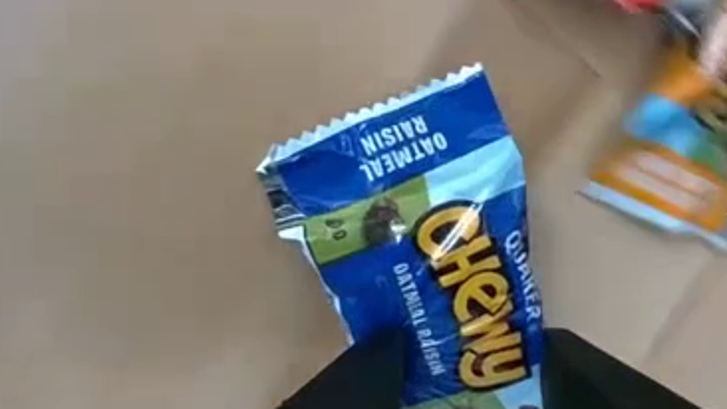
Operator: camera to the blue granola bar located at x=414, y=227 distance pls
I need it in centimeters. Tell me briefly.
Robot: About 10 centimeters.
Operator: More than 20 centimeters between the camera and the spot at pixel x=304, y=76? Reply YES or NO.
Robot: NO
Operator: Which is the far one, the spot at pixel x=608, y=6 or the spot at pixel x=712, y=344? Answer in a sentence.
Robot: I think the spot at pixel x=712, y=344.
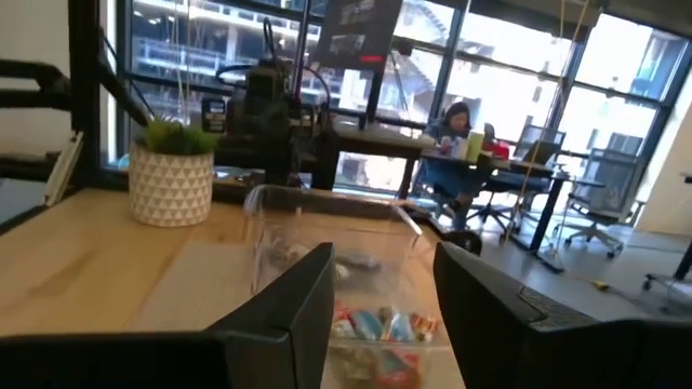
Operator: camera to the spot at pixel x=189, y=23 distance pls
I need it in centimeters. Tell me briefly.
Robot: About 312 centimeters.
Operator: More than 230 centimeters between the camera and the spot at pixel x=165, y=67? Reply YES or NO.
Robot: YES
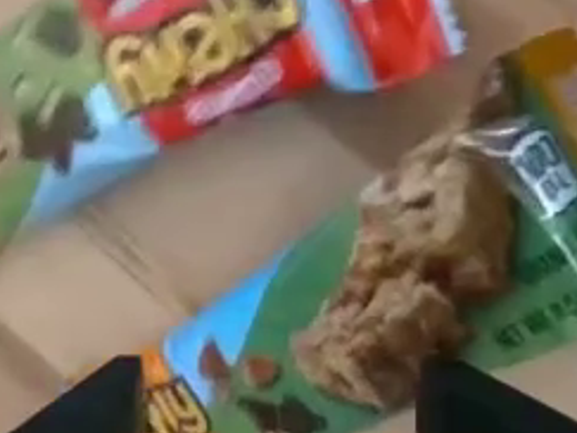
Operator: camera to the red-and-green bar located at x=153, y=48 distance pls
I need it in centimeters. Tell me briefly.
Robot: About 12 centimeters.
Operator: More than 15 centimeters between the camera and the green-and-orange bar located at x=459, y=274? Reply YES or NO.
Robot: NO
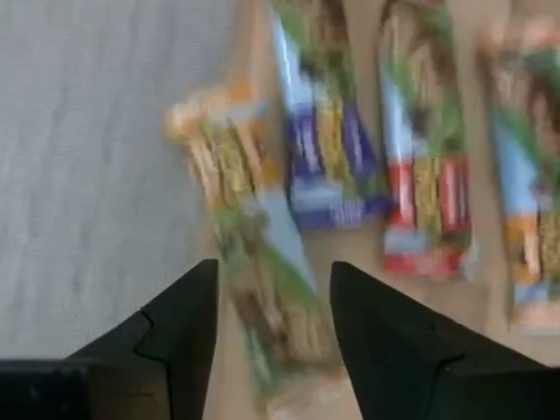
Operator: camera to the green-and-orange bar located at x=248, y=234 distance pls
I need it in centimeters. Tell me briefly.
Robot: About 17 centimeters.
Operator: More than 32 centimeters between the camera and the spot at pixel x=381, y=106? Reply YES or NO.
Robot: NO
